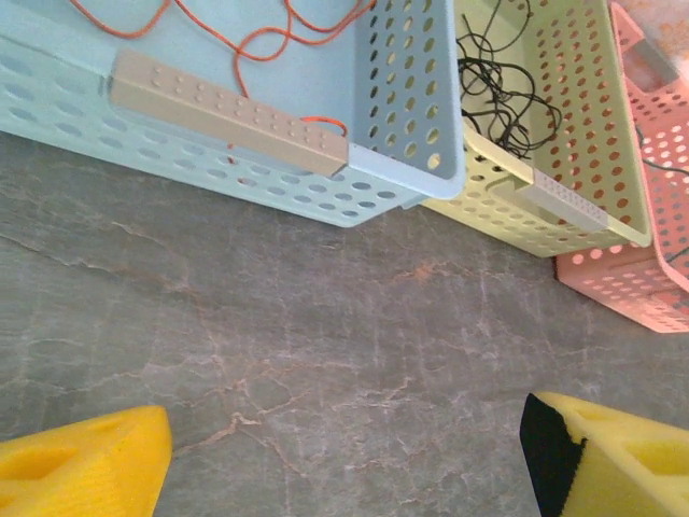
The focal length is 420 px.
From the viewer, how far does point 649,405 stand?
409 mm

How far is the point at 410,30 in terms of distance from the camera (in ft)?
0.816

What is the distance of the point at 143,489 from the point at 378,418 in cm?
16.9

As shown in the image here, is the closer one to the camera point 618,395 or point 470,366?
point 470,366

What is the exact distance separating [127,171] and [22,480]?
159mm

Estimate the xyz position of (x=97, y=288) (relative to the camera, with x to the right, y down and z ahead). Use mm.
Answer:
(-101, 12, 176)

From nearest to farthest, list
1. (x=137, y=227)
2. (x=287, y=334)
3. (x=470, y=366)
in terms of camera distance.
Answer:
(x=137, y=227)
(x=287, y=334)
(x=470, y=366)

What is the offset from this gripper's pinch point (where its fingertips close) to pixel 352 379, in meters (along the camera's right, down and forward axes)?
(0.006, 0.031, 0.139)

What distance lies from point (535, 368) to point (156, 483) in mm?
306

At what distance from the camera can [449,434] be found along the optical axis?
0.260 meters

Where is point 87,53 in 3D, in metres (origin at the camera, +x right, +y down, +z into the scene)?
(-0.069, -0.056, 0.115)

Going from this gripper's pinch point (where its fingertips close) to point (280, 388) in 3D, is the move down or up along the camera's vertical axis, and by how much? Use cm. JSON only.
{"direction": "down", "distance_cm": 2.9}

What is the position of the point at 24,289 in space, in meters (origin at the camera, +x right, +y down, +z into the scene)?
(-0.122, 0.011, 0.162)

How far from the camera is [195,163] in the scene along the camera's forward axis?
183 mm

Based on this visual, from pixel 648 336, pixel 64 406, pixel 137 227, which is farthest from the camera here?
pixel 648 336

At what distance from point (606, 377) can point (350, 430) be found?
0.932 feet

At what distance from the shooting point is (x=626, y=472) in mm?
61

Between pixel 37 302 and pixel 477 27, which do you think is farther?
pixel 477 27

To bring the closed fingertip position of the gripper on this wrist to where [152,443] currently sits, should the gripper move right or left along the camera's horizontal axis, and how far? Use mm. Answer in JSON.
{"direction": "left", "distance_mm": 40}

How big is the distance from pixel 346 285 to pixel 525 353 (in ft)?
0.552

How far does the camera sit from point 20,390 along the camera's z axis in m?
0.154

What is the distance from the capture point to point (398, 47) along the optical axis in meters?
0.255

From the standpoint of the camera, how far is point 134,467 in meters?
0.080

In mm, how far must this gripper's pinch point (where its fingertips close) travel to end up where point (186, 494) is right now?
121

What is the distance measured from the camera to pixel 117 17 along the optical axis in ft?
0.683

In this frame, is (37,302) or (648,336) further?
(648,336)

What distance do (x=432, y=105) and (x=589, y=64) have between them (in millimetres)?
268
